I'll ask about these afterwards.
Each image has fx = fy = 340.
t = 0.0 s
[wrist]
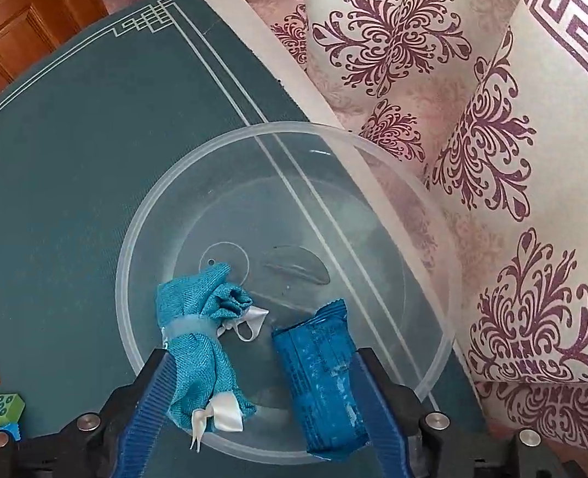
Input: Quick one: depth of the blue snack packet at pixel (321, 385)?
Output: 0.175 m.
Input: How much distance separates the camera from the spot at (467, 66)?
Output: 0.218 m.
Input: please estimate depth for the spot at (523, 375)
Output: 0.145 m.
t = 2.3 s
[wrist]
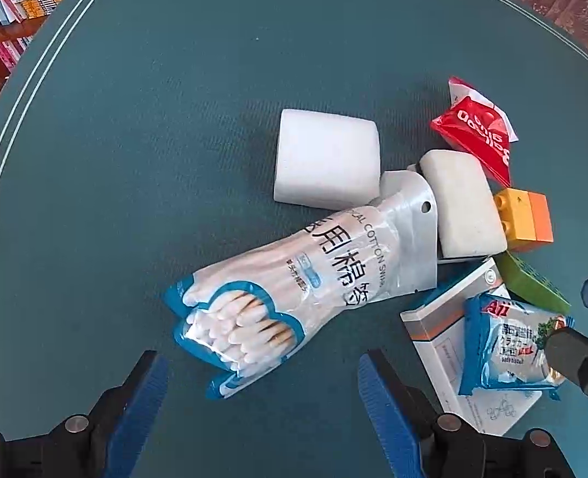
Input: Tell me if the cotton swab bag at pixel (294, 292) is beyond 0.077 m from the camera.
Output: Yes.
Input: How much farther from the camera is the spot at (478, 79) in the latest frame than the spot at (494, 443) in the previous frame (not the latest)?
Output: 0.170 m.
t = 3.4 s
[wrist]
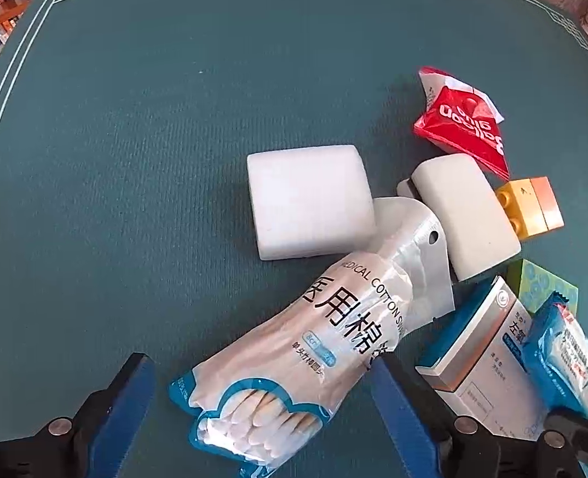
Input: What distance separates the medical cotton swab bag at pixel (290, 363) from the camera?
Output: 0.107 m.
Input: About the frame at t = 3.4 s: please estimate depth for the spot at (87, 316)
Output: 0.141 m.
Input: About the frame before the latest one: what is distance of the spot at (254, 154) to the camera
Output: 0.185 m.
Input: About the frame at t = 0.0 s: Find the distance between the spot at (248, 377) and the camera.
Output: 0.212 m.
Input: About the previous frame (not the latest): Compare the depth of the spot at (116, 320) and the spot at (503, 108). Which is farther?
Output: The spot at (503, 108).
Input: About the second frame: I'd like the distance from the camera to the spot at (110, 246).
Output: 0.162 m.
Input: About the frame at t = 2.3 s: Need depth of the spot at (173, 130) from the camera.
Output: 0.184 m.
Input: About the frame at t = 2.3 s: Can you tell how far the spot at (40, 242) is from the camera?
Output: 0.156 m.
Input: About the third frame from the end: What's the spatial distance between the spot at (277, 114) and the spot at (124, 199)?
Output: 0.145 m.
